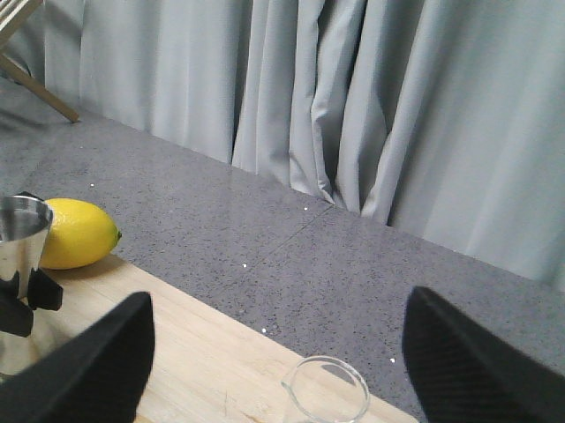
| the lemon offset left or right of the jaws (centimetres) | 17.4 left |
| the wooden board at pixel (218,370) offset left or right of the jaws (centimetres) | 4.9 left |
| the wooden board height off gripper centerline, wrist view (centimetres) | 16.6 down |
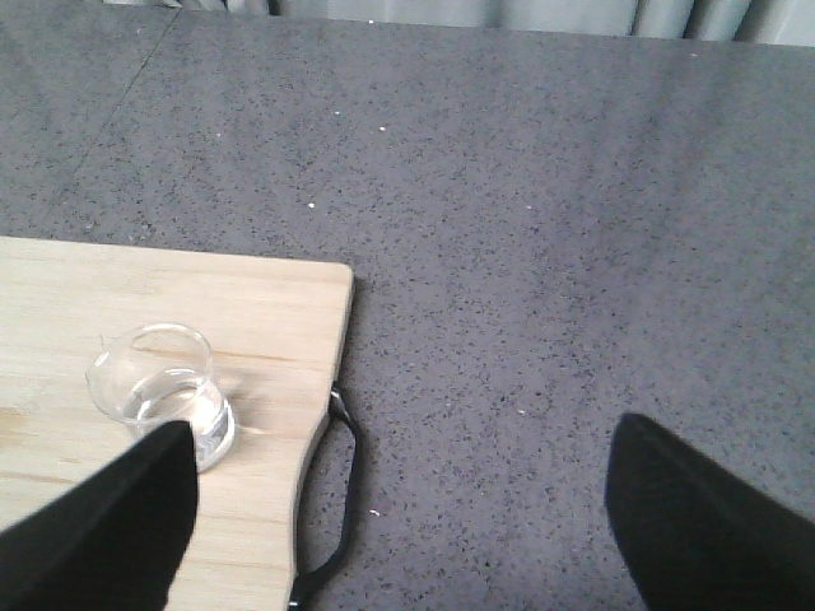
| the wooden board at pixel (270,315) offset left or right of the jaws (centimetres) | 7.8 left |
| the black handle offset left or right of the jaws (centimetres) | 4.3 left |
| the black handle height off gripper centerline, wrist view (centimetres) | 14.1 down |
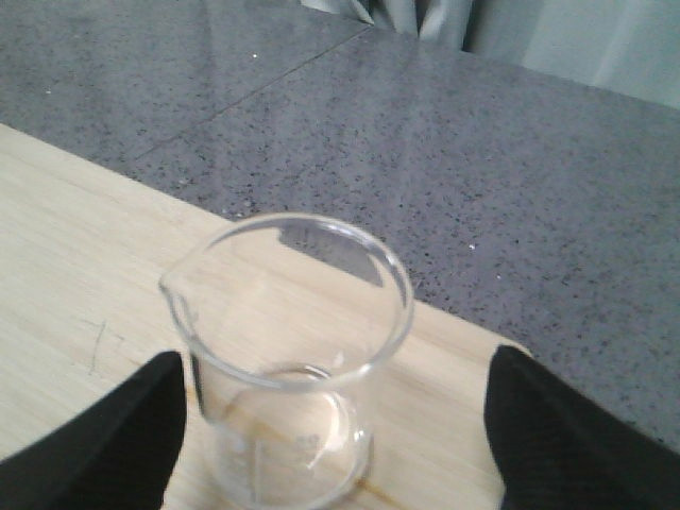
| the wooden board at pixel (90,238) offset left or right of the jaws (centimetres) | 9.6 left |
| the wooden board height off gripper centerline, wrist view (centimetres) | 0.3 up |
